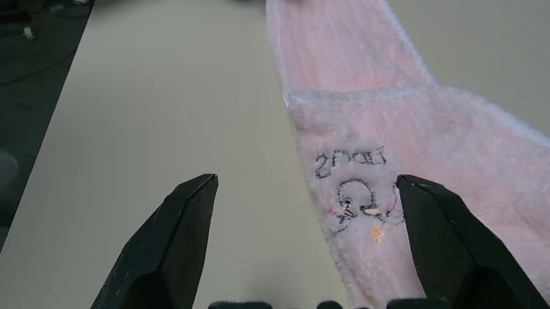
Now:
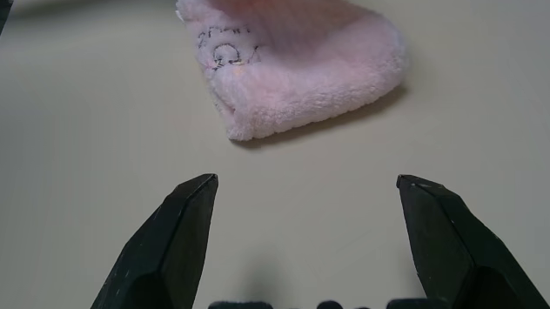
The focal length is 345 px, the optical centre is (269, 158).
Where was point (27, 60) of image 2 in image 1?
[103, 72]
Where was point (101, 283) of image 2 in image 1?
hidden
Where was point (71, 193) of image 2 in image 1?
[142, 207]
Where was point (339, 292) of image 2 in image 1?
out of view
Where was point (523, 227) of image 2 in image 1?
out of view
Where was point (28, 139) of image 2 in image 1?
[103, 150]
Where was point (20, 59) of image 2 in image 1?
[97, 71]
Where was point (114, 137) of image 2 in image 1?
[181, 155]
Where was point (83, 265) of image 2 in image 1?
hidden
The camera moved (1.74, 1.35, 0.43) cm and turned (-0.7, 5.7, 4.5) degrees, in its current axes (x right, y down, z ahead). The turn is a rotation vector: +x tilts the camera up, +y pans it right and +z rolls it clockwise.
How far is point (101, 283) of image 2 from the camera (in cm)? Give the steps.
Match in image 1: hidden, so can't triangulate
Depth by eye ≈ 15.6 cm
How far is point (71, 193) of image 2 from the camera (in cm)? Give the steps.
Match in image 1: (142, 207)
Lens distortion: small
Corrected for the turn = (142, 207) rotated by (0.7, -5.7, -4.5) degrees = (106, 216)
Parallax in x = 106 - 71 = 35 px
Pixels from centre = 106 - 269 = -163 px
Depth = (focal length × move right - pixels from centre × move ahead) / parallax = (345 × 1.74 - (-163) × 0.43) / 35 = (600.3 - (-70.09)) / 35 = 670.39 / 35 = 19.2 cm
